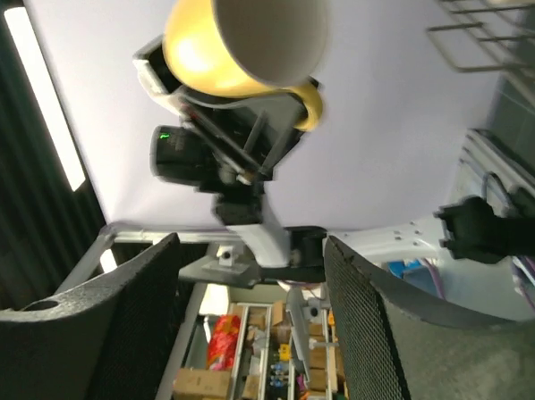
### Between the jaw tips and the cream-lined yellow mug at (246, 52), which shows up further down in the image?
The jaw tips.

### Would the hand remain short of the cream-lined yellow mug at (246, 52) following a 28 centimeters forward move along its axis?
No.

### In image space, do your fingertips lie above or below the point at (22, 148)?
Below.

